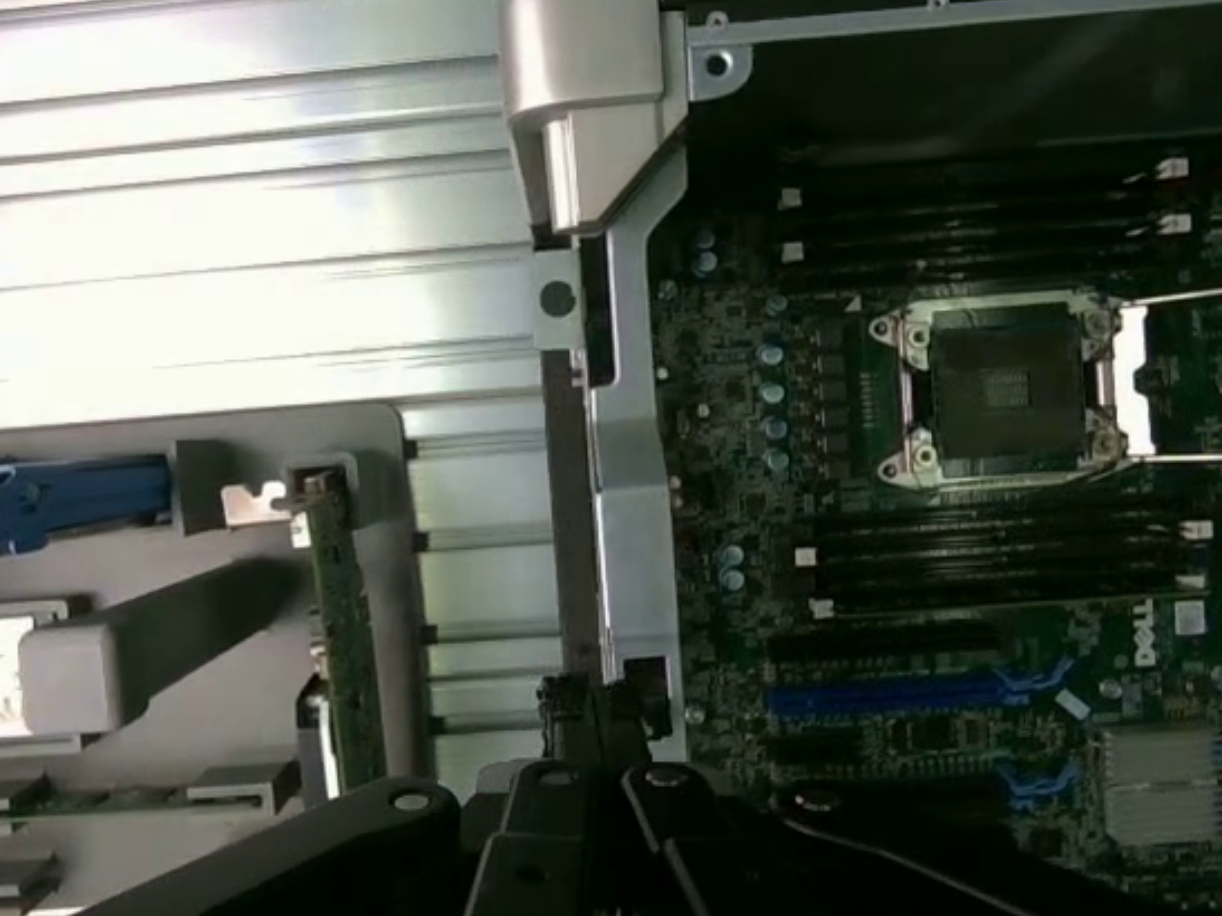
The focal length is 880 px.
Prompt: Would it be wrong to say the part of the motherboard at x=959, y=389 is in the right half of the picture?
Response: no

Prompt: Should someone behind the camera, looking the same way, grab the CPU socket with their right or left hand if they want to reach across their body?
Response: left

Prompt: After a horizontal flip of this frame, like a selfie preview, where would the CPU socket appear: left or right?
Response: left

